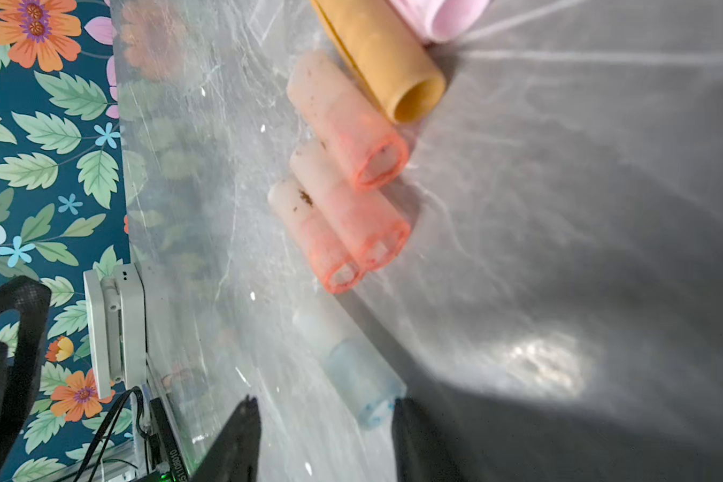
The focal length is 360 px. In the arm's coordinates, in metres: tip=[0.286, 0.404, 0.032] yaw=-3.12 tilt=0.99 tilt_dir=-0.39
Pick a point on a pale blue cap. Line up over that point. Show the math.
Pale blue cap: pixel (365, 385)
Spot straight below the gripper: (342, 405)
Error right in the image ≈ 0.006 m
Error up in the image ≈ 0.008 m
Image right, in the arm's axes = (cos(yaw), sin(yaw)) = (cos(-3.12), sin(-3.12)) = (-1.000, -0.022)
Image up, in the arm's axes = (-sin(yaw), cos(yaw)) = (0.022, -1.000)
Move = error right × image right + error up × image up = 0.006 × (-1.000, -0.022) + 0.008 × (0.022, -1.000) = (-0.006, -0.008) m
Target = tip + move = (0.286, 0.404) + (-0.006, -0.008) = (0.280, 0.396) m
Length of the move = √((-0.006)² + (-0.008)²) = 0.010 m
Lined up already (within 0.02 m)? 0.010 < 0.02, so yes
